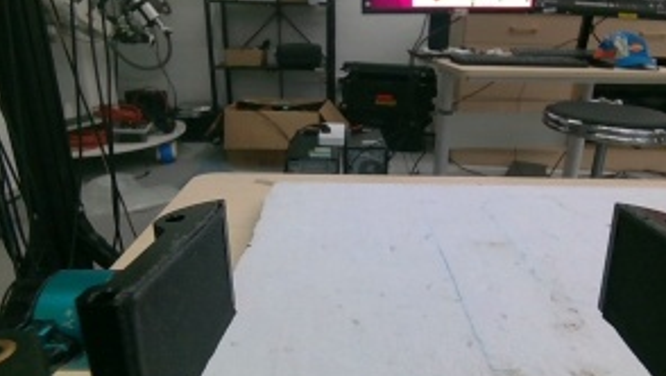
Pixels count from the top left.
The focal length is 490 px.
depth reading for pixel <365, 116> = 2.75 m
depth reading for pixel <386, 96> = 2.67 m
depth reading for pixel <259, 10> = 3.16 m
depth reading for pixel <180, 127> = 2.86 m
depth reading for pixel <134, 21> = 2.60 m
